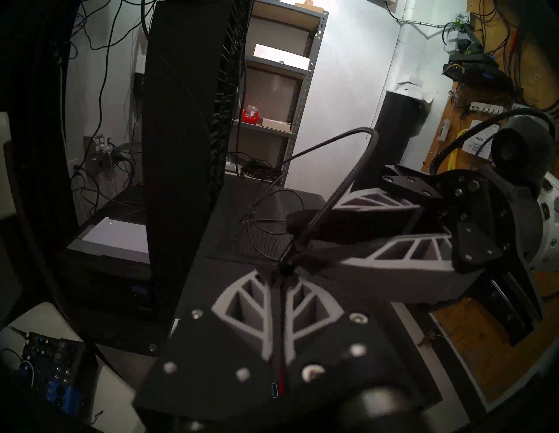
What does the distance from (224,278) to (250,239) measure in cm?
11.4

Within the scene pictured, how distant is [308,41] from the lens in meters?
1.336

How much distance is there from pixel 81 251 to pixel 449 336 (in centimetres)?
173.0

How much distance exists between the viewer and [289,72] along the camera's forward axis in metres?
1.280

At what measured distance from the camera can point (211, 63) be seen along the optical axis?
34.2 cm

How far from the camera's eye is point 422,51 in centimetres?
132.9

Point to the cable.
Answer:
[341,191]

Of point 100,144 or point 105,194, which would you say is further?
point 105,194

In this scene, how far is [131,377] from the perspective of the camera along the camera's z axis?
62.2 cm

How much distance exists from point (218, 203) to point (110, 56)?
127.3 cm

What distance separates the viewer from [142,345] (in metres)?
0.727

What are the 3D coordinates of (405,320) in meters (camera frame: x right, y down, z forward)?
(0.768, 0.639, 1.170)

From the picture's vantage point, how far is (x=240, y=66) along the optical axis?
0.547 m

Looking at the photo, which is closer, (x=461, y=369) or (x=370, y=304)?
(x=370, y=304)

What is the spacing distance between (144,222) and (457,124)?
5.683ft

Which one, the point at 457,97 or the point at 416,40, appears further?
the point at 416,40

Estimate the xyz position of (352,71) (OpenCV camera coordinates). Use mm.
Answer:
(559, -1081, 1477)

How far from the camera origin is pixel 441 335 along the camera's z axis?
0.950 m
